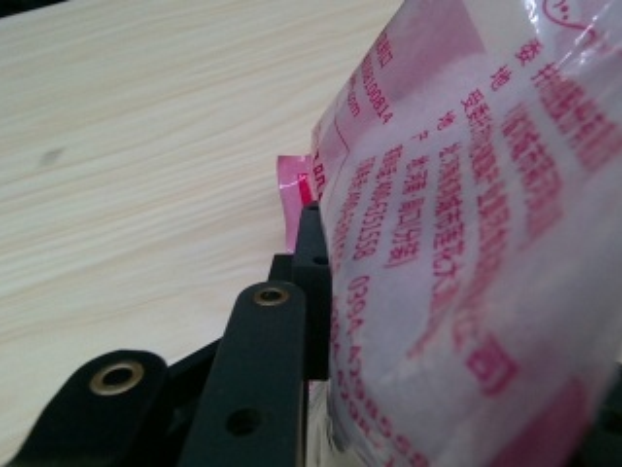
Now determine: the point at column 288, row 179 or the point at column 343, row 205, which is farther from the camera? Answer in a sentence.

In this photo, of the point at column 288, row 179 and the point at column 343, row 205, the more distant one is the point at column 288, row 179.

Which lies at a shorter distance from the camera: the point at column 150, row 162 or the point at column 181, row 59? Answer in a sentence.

Out of the point at column 150, row 162 and the point at column 181, row 59, closest to the camera is the point at column 150, row 162.

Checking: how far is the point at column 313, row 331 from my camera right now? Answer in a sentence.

Seen from the camera, the point at column 313, row 331 lies at a depth of 3.4 inches.

